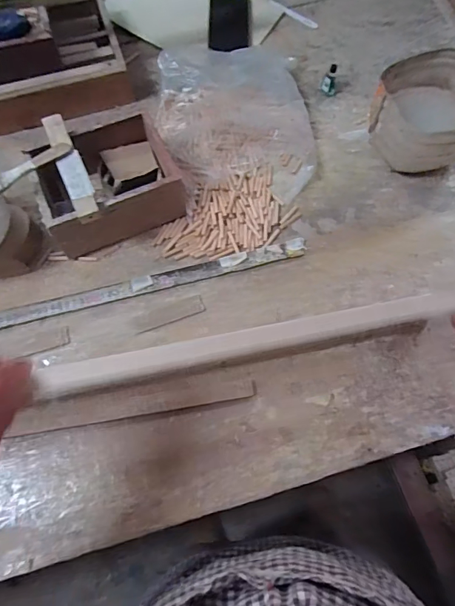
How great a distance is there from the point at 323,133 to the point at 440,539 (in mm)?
1013

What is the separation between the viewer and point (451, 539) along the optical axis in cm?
107.5

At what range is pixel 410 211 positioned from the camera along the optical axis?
65.4cm

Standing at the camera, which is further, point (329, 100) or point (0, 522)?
point (329, 100)

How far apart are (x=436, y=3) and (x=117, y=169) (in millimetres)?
686

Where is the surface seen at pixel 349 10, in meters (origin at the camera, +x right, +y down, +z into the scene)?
(0.227, -0.546, 0.812)

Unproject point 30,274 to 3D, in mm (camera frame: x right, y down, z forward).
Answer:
(-278, -41, 614)

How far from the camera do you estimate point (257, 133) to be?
701 millimetres

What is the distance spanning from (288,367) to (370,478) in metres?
0.790

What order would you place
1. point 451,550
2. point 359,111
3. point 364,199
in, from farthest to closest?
1. point 451,550
2. point 359,111
3. point 364,199

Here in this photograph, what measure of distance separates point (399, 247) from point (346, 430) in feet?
0.904

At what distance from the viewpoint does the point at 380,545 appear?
3.699 ft

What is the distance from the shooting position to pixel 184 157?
25.87 inches

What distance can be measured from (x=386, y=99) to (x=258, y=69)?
0.231 metres

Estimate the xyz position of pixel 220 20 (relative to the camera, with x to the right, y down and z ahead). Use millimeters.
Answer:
(-12, -502, 775)

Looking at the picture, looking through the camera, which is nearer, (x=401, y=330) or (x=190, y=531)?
(x=401, y=330)

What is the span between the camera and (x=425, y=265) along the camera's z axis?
62.0cm

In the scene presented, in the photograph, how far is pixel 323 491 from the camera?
1.201 metres

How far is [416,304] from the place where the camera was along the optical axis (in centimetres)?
59.3

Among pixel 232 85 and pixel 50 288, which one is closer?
pixel 50 288

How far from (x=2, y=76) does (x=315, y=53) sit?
20.70 inches

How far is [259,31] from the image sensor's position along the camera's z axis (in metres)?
0.808

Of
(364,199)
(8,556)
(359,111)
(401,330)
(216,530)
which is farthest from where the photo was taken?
(216,530)
